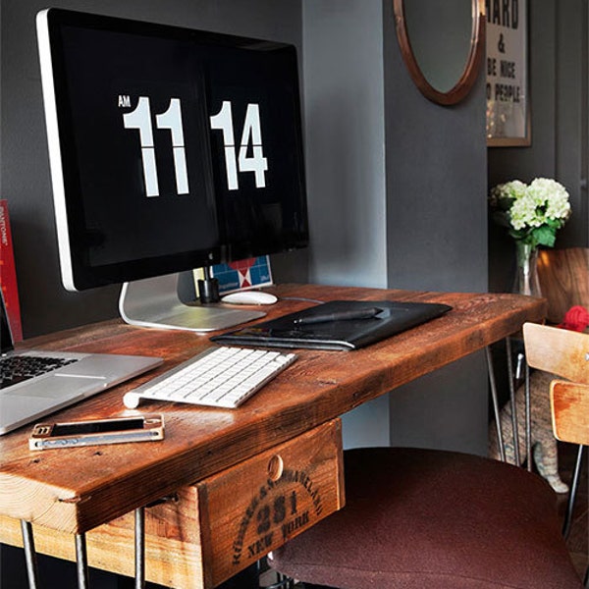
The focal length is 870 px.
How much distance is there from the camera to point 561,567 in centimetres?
116

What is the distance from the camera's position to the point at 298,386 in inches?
42.5

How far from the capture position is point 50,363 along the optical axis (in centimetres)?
116

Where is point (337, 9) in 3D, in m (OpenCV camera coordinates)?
(0.10, -0.70, 2.11)

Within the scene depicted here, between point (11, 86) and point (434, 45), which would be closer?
point (11, 86)

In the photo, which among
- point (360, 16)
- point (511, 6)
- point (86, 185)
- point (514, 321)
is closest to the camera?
point (86, 185)

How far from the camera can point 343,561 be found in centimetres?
119

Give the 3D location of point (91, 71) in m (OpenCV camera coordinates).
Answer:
(-0.31, -0.34, 1.30)

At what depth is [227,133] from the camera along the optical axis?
1.60m

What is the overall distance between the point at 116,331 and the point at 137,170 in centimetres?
29

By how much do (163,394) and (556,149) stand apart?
309 centimetres

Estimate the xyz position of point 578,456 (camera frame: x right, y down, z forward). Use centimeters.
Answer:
(45, 26, 138)

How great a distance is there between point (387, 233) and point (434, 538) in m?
1.01

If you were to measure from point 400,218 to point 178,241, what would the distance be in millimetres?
801

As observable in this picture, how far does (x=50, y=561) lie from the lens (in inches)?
55.4

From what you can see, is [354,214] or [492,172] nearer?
[354,214]

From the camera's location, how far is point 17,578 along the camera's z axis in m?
1.52

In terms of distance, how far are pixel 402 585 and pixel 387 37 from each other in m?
1.34

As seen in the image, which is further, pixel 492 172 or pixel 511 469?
pixel 492 172

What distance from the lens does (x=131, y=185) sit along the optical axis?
4.51ft

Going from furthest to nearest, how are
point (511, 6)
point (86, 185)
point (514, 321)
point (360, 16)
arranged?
point (511, 6) > point (360, 16) > point (514, 321) > point (86, 185)

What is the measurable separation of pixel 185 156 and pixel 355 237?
29.1 inches

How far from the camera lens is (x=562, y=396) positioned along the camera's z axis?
115 cm
